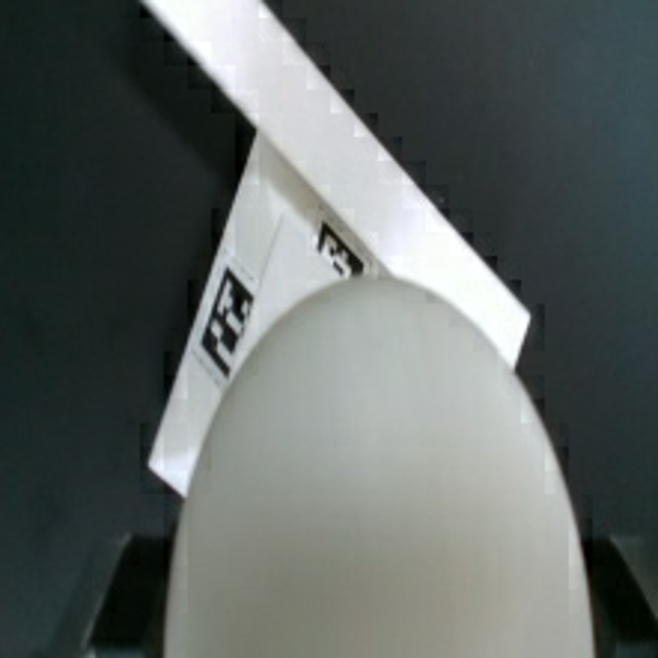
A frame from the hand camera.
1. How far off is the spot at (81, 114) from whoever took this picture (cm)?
19 cm
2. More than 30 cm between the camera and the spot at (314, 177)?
No
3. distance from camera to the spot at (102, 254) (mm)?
192 mm
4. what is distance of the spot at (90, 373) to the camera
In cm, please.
20 cm
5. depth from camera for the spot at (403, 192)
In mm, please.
173 mm
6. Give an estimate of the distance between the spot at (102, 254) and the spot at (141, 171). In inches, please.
1 in
